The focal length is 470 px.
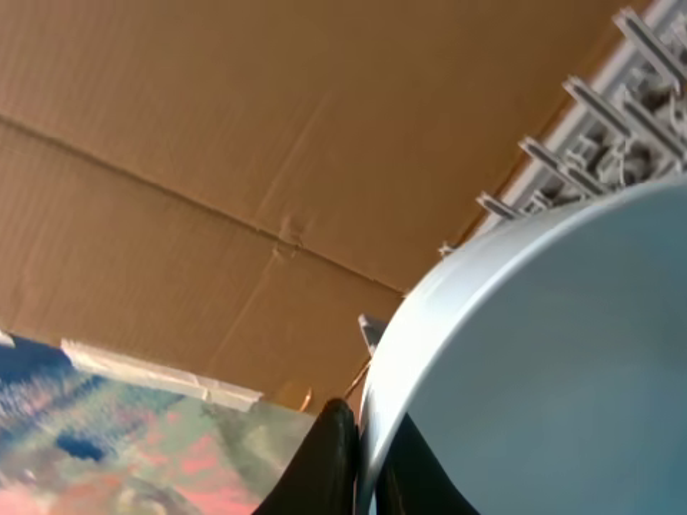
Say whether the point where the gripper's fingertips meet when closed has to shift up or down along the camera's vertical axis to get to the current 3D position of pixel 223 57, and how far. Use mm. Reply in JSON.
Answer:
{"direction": "up", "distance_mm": 202}

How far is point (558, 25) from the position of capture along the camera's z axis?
0.43 metres

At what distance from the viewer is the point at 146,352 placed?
1.723ft

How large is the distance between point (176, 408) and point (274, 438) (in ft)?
0.46

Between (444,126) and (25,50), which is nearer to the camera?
(25,50)

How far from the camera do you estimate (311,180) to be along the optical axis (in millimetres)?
463

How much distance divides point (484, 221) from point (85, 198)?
1.314 ft

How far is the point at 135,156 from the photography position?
418mm

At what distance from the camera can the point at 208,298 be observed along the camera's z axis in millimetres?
507

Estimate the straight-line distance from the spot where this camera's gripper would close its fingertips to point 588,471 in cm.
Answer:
8.9

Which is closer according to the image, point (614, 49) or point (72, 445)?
point (614, 49)

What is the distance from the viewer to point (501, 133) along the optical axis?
47.4cm

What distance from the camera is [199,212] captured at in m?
0.46

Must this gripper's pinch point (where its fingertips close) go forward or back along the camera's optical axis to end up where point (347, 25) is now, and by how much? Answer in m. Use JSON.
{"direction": "forward", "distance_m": 0.303}

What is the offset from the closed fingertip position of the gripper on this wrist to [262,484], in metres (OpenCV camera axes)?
(-0.120, 0.299, 0.585)

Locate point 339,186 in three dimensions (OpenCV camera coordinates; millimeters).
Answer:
(-3, -72, 473)

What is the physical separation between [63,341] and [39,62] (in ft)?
0.92

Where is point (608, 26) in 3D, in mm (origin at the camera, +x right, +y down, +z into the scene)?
(254, -221, 435)

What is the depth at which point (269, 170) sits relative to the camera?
450 mm

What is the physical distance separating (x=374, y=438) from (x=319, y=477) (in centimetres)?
1.1

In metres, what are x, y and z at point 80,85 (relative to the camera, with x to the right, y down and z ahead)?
(-0.214, -0.141, 0.382)

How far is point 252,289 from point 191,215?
0.349ft

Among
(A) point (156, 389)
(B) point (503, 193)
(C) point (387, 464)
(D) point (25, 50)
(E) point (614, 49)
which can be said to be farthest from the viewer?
(A) point (156, 389)

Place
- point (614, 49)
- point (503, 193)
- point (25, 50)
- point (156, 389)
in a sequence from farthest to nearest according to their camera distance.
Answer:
1. point (156, 389)
2. point (503, 193)
3. point (614, 49)
4. point (25, 50)

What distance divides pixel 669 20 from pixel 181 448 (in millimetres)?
701

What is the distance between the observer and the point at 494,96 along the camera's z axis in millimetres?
453
